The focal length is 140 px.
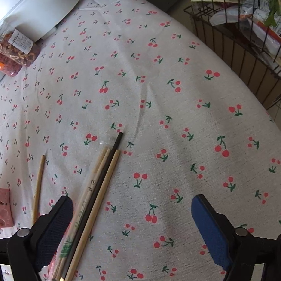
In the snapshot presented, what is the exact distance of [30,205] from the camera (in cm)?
19.6

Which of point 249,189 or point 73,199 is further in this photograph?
point 73,199

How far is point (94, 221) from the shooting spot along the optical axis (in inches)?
6.29

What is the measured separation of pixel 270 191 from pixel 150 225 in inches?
4.49

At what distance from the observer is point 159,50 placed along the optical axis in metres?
0.188

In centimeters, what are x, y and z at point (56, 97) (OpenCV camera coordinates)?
(-12.4, -6.5, 22.7)

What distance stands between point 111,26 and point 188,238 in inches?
12.03

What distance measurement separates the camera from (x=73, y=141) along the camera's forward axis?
195 millimetres

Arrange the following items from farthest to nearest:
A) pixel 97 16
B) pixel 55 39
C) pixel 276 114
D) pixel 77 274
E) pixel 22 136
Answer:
pixel 276 114 > pixel 55 39 > pixel 97 16 > pixel 22 136 > pixel 77 274

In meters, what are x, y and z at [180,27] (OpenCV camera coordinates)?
(0.055, -0.155, 0.191)

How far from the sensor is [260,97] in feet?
1.108

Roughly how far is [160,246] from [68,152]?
0.484 ft

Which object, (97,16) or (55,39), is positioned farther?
(55,39)

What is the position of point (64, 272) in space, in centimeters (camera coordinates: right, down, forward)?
(-9.3, 16.4, 14.8)

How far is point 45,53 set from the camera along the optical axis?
27.6 cm

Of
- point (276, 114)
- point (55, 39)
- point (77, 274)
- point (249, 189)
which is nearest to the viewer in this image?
point (249, 189)

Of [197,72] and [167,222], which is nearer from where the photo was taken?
[167,222]

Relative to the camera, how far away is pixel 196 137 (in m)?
0.149

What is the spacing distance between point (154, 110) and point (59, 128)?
12.9cm

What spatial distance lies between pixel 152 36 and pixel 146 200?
201 mm

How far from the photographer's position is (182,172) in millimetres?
145

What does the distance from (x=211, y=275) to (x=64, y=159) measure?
0.205 meters

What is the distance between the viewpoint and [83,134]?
0.632 feet
